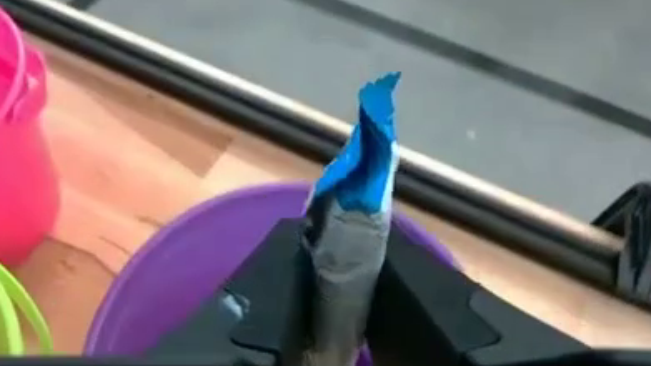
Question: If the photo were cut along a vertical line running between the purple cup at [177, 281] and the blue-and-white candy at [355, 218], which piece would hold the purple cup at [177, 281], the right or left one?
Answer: Left.

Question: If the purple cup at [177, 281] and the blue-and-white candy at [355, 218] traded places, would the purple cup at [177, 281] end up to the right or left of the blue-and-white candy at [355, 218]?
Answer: Right.

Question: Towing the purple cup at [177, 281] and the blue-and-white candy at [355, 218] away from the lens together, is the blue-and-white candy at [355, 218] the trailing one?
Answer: Yes.

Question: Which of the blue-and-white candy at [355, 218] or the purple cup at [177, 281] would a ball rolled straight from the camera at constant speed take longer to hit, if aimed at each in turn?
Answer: The purple cup.

